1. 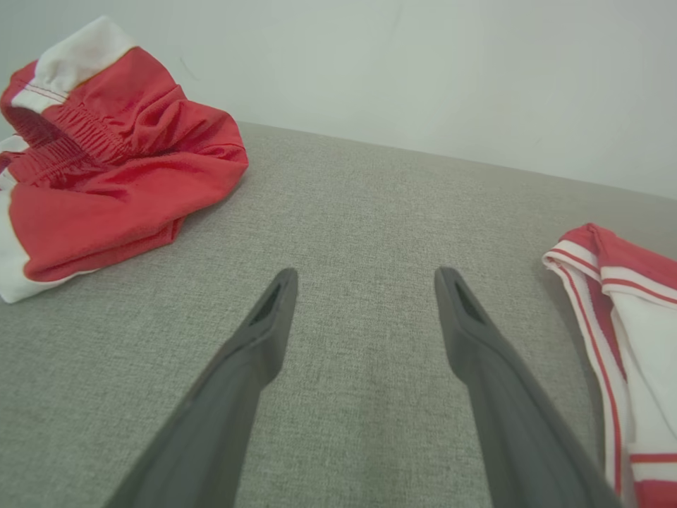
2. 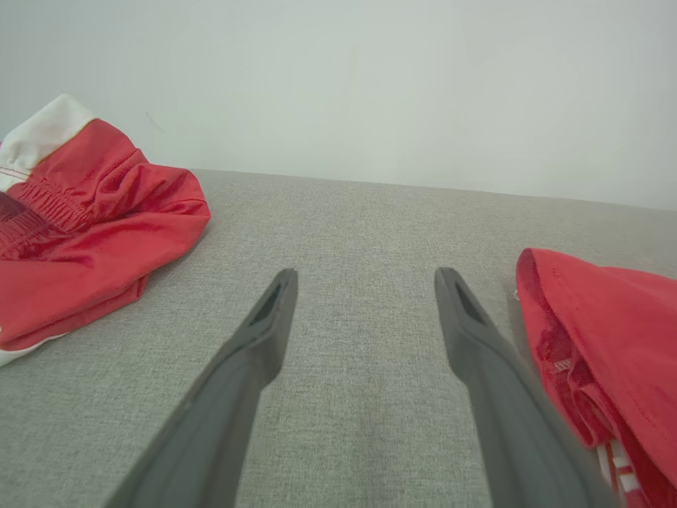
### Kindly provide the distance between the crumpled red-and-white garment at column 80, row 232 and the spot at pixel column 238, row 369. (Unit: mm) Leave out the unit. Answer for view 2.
220

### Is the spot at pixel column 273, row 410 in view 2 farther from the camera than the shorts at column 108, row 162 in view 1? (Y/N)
N

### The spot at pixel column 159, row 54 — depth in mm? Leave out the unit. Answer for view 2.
536

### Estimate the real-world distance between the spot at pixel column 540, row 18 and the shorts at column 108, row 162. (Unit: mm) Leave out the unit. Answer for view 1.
559

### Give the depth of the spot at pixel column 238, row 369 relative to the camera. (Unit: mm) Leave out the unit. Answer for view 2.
74

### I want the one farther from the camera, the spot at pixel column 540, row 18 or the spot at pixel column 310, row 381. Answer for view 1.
spot at pixel column 540, row 18

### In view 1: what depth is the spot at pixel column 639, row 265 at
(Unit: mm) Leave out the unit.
191

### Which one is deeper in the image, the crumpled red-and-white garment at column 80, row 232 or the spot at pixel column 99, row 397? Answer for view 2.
crumpled red-and-white garment at column 80, row 232

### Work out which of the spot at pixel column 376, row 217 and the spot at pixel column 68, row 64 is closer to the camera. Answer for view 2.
spot at pixel column 376, row 217

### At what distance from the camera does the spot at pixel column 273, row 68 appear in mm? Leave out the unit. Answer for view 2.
537

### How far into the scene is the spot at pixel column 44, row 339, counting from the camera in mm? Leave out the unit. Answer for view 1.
169

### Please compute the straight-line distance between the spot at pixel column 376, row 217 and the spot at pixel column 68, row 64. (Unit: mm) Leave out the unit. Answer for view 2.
567

